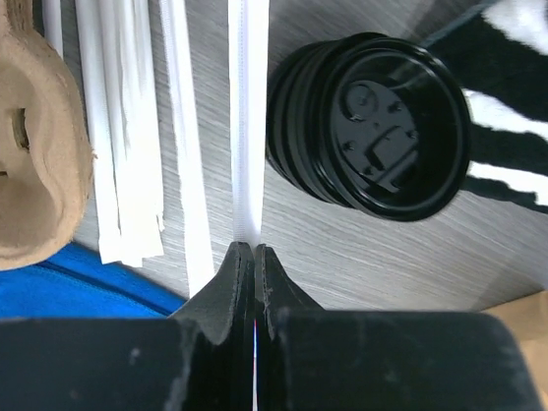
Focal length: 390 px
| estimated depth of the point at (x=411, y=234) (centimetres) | 33.6 |
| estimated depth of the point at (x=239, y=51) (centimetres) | 11.1 |
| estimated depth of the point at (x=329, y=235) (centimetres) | 30.8 |
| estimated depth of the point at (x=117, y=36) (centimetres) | 19.7 |
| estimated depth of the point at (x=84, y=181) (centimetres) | 16.9 |
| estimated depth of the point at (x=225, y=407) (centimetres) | 6.0 |
